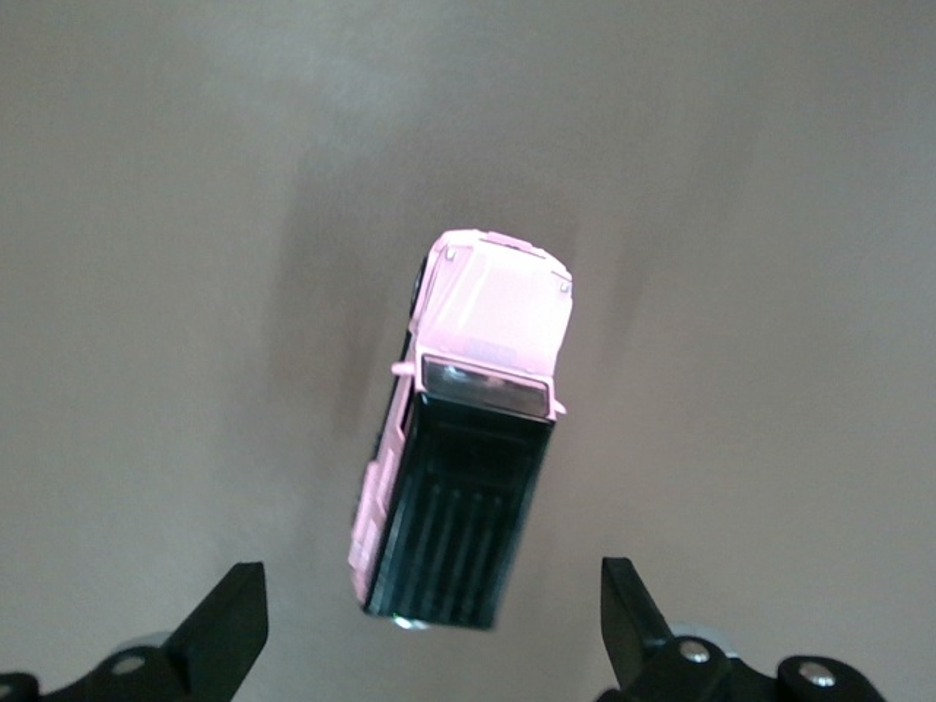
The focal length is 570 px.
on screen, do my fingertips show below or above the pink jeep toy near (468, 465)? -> below
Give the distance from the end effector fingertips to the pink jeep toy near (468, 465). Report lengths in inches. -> 1.3
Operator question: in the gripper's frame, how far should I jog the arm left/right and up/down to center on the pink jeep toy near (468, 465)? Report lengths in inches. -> right 0.4; up 1.2
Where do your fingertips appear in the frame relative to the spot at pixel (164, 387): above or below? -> below
